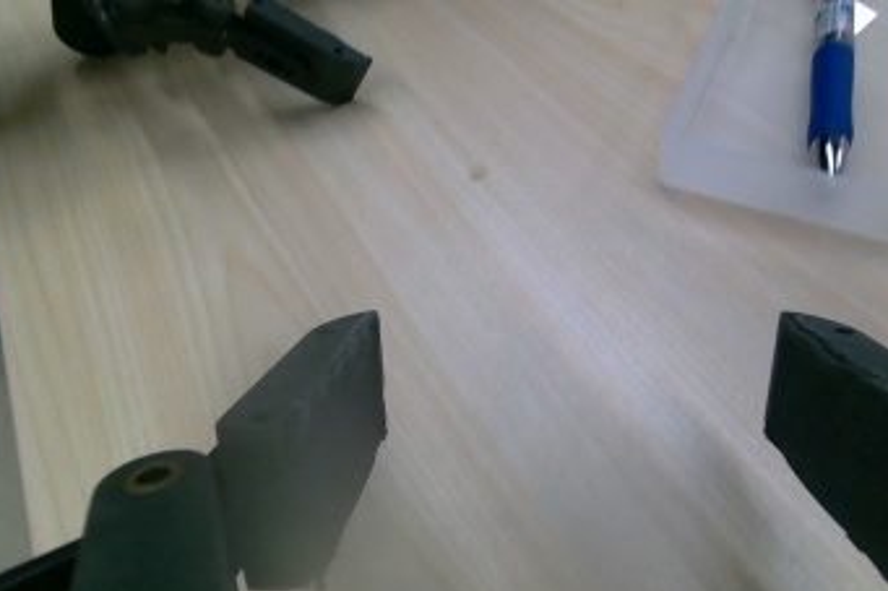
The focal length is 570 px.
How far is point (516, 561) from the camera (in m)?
0.122
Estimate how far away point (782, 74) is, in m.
0.185
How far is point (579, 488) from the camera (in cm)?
12.8
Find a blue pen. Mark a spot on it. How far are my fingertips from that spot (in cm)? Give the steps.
Where the fingertips would meet: at (572, 355), depth ≈ 11.2 cm
Blue pen: at (834, 58), depth ≈ 17.3 cm
Ahead = object depth − fingertip depth = 17.3 − 11.2 = 6.1 cm
Right of the fingertips ≈ 8.6 cm
Down from the fingertips ≈ -8.7 cm
Total distance = √(ahead² + right² + down²) = √(6.1² + 8.6² + (-8.7)²) = 13.7 cm
